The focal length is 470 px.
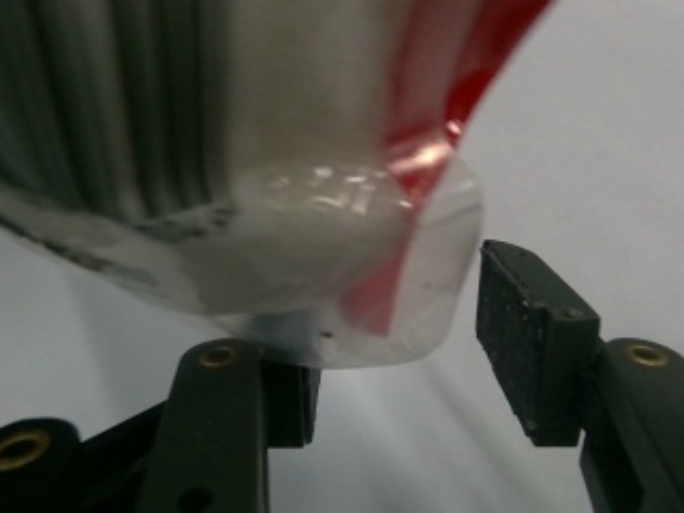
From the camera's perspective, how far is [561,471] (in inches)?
4.76

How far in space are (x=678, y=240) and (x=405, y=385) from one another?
0.105m

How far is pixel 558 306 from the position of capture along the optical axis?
7.0 centimetres

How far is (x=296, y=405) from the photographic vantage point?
2.96 inches

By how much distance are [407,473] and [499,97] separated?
166mm

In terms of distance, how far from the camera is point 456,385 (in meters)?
0.141

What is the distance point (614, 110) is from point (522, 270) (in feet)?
0.492

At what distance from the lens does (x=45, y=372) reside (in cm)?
18.0

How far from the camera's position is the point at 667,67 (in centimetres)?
19.9

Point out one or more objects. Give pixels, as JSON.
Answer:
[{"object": "pouch", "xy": [321, 246]}]

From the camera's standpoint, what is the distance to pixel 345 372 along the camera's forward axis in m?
0.152

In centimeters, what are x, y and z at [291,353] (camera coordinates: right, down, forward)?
(-0.8, 1.6, 7.8)

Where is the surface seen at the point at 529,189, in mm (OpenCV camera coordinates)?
(73, -26, 177)

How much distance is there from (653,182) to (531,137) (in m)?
0.050

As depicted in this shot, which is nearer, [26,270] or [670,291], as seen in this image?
[670,291]

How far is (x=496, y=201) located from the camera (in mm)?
177

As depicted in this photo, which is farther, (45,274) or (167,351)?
(45,274)

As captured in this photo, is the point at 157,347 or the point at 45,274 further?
the point at 45,274
